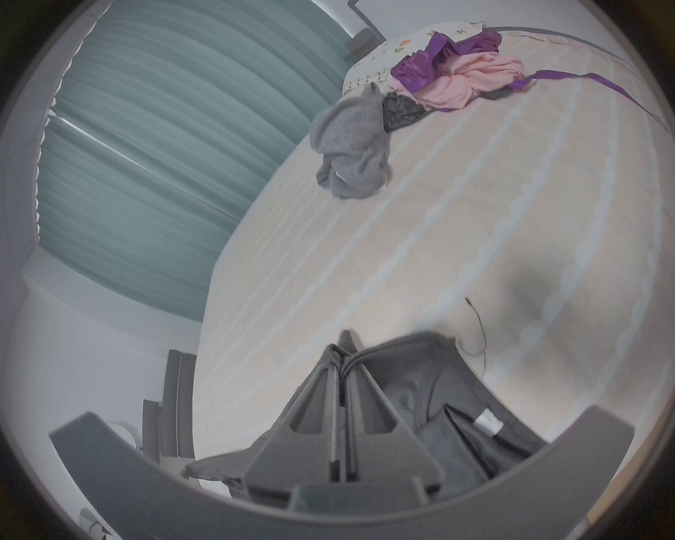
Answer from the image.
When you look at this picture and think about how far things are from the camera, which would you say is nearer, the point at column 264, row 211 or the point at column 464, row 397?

the point at column 464, row 397

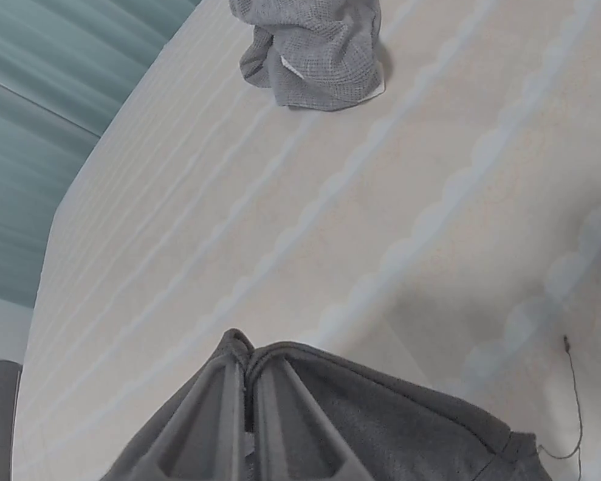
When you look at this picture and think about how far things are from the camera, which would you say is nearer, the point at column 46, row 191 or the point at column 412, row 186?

the point at column 412, row 186

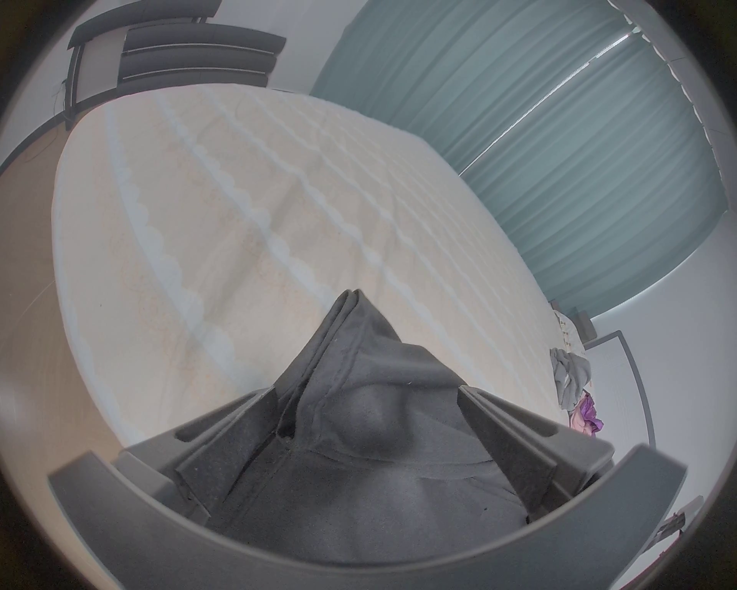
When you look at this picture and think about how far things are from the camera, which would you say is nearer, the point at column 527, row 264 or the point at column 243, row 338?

the point at column 243, row 338

